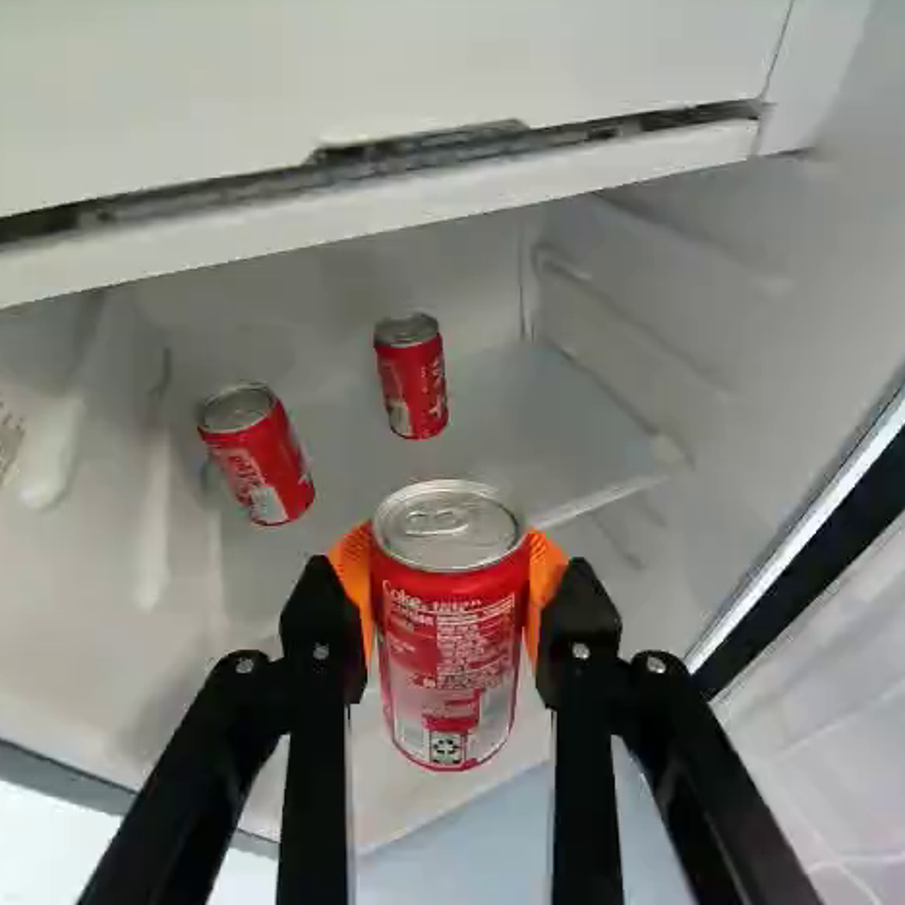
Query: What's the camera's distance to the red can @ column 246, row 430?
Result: 30.4 cm.
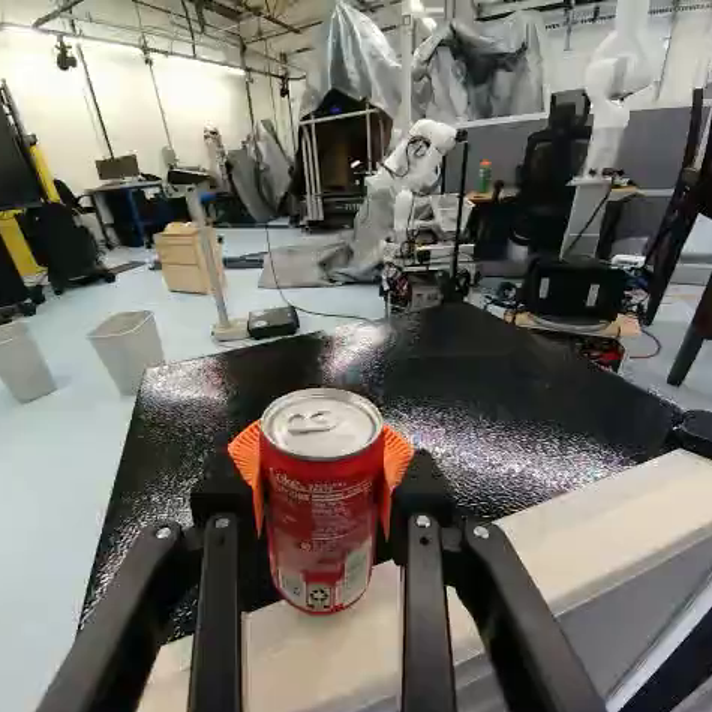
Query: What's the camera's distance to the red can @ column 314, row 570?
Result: 16.5 cm.
